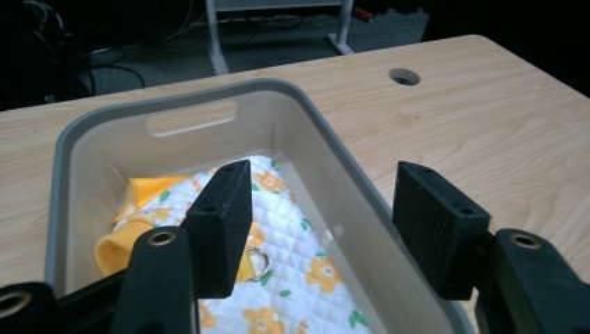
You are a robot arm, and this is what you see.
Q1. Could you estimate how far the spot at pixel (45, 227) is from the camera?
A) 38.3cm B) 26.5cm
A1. B) 26.5cm

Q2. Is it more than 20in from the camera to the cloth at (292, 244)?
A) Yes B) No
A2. B) No

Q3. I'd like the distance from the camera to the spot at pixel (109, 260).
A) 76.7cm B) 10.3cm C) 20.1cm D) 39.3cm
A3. C) 20.1cm

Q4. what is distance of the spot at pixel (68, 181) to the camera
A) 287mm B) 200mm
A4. B) 200mm

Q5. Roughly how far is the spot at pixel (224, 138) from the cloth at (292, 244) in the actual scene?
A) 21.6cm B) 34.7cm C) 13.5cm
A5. C) 13.5cm

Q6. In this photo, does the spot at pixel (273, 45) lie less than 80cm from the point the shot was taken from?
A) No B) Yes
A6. A) No

